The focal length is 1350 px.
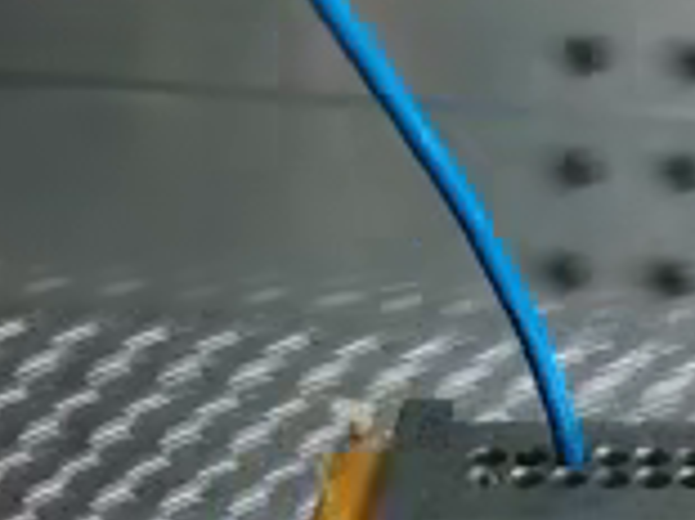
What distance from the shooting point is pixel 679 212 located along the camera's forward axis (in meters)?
0.363

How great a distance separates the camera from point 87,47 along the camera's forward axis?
1.237ft

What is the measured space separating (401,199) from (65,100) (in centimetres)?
9.2

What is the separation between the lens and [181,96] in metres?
0.377

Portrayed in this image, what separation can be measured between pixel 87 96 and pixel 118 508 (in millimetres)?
124

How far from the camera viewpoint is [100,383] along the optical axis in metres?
0.408

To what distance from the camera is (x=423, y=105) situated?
366 mm

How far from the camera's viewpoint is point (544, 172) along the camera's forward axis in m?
0.366

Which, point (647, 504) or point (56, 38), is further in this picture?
point (56, 38)

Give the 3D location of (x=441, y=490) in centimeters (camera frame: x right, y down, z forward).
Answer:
(0.9, 2.2, 12.6)

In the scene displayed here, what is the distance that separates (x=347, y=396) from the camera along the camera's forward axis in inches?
15.64

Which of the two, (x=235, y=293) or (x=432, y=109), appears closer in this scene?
(x=432, y=109)

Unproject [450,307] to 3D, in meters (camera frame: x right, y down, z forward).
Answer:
(0.029, 0.013, 0.383)

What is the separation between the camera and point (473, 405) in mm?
392

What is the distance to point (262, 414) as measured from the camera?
0.403 metres

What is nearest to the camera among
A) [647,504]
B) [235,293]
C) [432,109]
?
[647,504]

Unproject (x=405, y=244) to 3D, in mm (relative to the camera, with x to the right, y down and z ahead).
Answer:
(16, -4, 380)

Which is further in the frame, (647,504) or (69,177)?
(69,177)

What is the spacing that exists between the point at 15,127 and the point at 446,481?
0.931ft

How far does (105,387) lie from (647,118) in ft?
0.573

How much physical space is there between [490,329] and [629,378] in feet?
0.140

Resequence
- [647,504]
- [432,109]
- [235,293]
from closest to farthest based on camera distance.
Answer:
[647,504]
[432,109]
[235,293]

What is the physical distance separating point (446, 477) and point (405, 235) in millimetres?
252
